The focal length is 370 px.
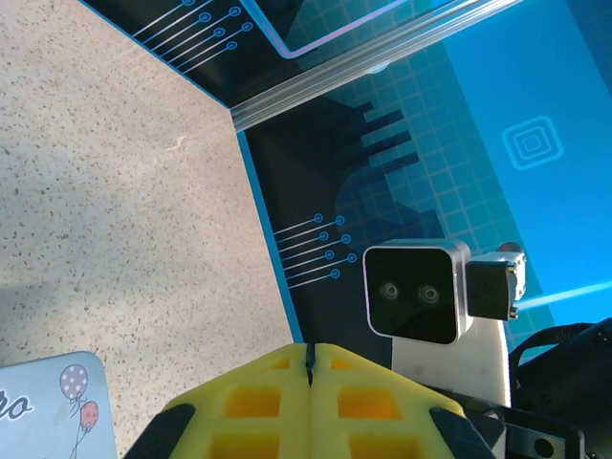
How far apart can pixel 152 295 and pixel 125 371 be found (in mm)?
80

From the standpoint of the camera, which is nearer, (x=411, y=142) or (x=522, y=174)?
(x=522, y=174)

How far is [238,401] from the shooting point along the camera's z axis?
0.070m

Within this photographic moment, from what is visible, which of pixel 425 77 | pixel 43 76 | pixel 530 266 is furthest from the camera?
pixel 425 77

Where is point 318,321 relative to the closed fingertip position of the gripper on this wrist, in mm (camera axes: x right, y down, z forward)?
(23, 142, 614)

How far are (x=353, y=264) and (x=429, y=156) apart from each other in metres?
0.239

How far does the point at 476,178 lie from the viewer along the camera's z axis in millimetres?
637

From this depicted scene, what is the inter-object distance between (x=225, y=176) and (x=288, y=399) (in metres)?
0.573

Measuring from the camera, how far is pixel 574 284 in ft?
1.882

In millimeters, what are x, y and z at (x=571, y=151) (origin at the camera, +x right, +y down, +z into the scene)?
(427, -124, 592)

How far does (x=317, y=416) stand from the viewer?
0.060m

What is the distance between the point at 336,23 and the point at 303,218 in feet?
1.142

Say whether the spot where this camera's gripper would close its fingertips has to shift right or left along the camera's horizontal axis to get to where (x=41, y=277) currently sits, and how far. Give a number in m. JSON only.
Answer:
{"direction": "left", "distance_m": 0.196}

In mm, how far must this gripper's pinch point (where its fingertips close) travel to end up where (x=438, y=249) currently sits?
85

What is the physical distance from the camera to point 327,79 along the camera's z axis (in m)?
0.718

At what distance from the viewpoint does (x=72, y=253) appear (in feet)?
0.990

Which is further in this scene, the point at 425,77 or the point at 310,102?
the point at 310,102

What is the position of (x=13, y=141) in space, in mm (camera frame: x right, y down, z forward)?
(-228, -69, 287)

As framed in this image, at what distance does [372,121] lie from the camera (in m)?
0.705

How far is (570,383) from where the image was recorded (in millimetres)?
183

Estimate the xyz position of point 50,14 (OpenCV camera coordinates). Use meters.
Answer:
(-0.255, -0.214, 0.368)

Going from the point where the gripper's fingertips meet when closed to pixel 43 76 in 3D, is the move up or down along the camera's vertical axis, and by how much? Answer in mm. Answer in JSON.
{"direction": "up", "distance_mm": 173}

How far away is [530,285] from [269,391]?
644mm

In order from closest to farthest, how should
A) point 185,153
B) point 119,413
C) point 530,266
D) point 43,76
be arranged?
point 119,413, point 43,76, point 185,153, point 530,266

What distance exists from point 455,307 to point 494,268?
22mm

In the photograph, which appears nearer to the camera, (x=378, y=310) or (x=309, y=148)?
(x=378, y=310)

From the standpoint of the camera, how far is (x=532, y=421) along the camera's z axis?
139 mm
